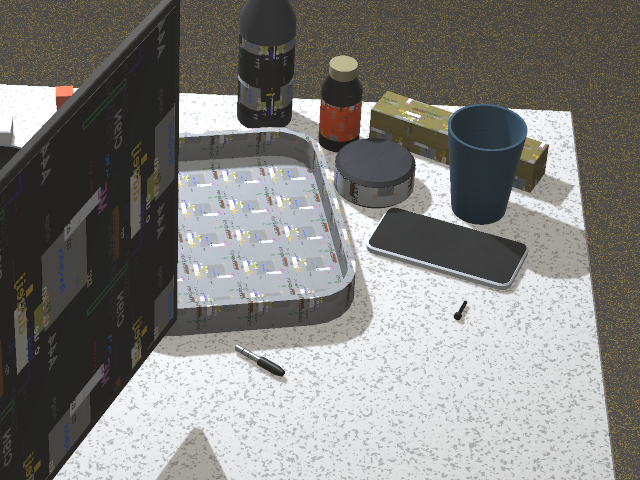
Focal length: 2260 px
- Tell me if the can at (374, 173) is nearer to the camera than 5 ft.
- No.
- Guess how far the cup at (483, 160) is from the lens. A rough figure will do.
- About 8 ft.
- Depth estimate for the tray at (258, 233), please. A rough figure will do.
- Roughly 8 ft.
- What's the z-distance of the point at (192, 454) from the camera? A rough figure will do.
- It's 7 ft away.
